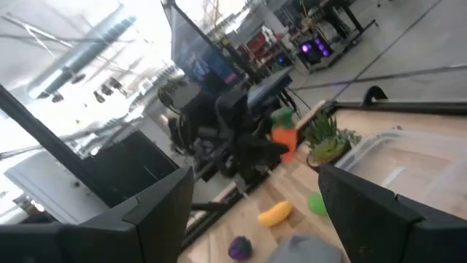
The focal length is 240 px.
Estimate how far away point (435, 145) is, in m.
0.40
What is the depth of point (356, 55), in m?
3.94
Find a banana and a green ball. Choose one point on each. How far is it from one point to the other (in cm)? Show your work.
Banana: pixel (273, 216), depth ≈ 53.4 cm
Green ball: pixel (317, 207), depth ≈ 44.7 cm
Offset across the image ≈ 8.3 cm
Depth offset = 53.4 − 44.7 = 8.7 cm
Straight-line distance = √(offset across the image² + depth offset²) = √(8.3² + 8.7²) = 12.0 cm
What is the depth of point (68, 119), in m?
3.82
